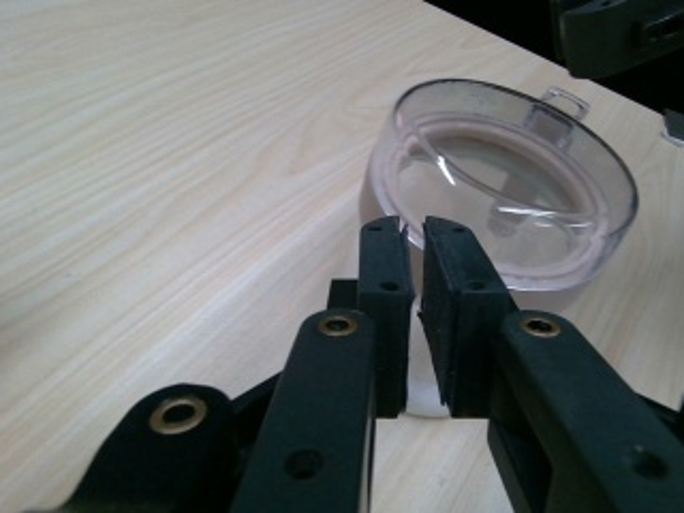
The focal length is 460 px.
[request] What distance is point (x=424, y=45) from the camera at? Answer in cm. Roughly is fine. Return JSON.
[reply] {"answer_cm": 40}
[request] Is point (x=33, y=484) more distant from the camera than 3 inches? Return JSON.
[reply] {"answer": true}
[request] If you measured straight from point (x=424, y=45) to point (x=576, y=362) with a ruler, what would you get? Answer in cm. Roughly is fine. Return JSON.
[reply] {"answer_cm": 40}
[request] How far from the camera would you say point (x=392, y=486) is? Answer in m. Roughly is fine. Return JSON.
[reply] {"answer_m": 0.17}
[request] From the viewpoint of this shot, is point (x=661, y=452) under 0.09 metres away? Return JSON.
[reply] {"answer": true}
